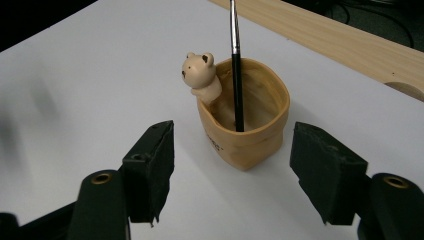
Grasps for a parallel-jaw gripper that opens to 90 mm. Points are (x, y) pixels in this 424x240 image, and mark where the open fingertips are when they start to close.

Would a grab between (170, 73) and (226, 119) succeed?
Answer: Yes

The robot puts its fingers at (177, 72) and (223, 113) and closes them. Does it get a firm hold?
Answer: Yes

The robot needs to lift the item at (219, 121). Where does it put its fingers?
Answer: [[174, 105], [260, 53]]

